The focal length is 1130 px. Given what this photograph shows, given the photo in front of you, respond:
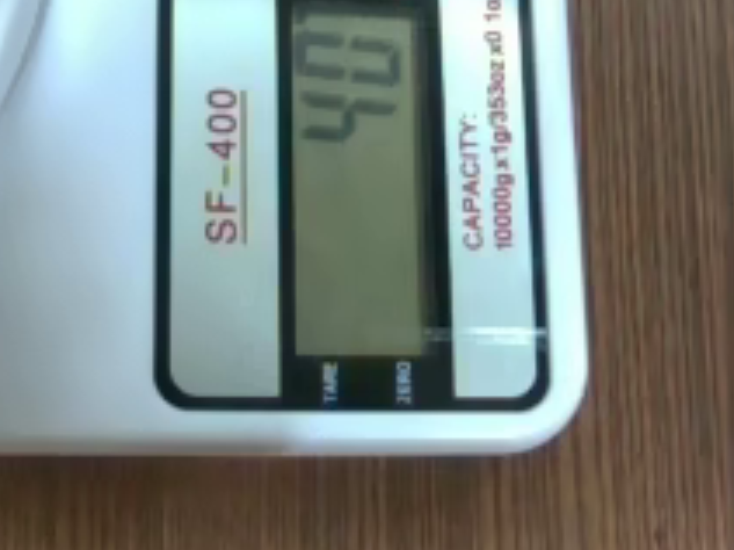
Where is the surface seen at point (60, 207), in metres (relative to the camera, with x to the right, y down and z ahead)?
(-0.042, -0.009, 0.151)

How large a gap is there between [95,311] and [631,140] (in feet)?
0.30

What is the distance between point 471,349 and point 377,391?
1.5cm

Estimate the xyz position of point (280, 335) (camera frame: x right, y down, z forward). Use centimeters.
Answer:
(-1.2, 0.8, 15.6)

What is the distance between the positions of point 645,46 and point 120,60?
8.8cm

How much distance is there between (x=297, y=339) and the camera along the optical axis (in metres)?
0.16

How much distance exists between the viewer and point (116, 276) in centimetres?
15.2

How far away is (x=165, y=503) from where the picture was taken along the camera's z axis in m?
0.17

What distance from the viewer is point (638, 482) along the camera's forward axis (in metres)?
0.18

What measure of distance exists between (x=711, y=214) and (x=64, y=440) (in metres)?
0.11

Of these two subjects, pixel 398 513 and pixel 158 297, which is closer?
pixel 158 297

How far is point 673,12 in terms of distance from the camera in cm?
19.3

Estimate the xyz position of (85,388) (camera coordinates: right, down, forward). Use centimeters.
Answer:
(-3.8, 1.5, 14.9)

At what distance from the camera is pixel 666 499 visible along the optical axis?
181mm

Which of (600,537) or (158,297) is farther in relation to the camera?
(600,537)

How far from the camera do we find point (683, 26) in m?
0.19

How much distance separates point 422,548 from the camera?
0.17 m

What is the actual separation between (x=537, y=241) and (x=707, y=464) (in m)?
0.05

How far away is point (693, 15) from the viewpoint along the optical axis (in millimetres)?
194
